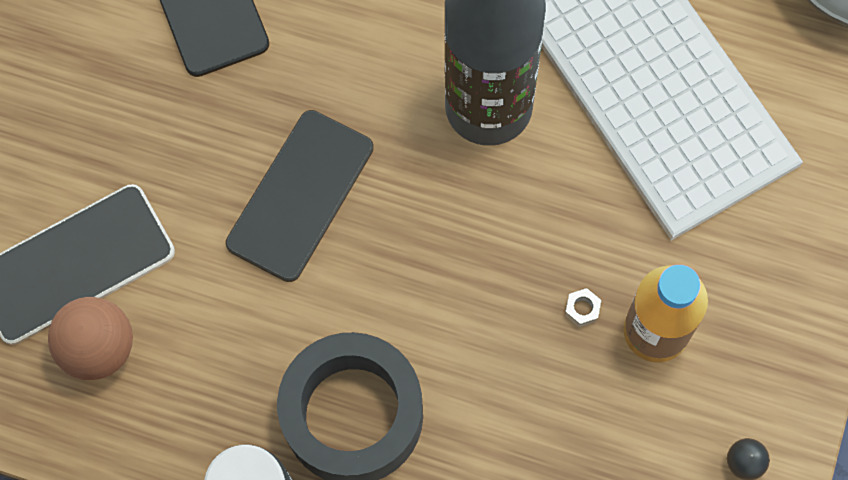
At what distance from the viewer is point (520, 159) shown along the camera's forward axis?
1.31 meters

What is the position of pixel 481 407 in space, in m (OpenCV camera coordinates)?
(0.047, 0.135, 1.240)

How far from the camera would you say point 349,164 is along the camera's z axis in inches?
51.11

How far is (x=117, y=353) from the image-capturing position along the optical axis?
1210 millimetres

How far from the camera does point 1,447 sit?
1.24 metres

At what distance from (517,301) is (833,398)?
0.27 metres

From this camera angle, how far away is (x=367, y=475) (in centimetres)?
118.8

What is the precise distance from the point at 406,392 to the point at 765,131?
380 mm

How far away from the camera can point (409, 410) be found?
1191 mm

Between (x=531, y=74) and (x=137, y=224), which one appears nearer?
(x=531, y=74)

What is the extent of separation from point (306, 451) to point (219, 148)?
0.29 metres

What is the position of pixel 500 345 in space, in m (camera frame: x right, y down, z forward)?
(0.063, 0.086, 1.256)

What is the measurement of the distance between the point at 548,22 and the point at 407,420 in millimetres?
378

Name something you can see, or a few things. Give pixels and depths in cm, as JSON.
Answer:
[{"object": "nut", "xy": [590, 300], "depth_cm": 125.7}]

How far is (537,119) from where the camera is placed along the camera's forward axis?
1.32 meters

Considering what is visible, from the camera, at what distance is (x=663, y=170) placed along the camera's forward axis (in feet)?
4.21

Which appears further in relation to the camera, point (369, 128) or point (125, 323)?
point (369, 128)
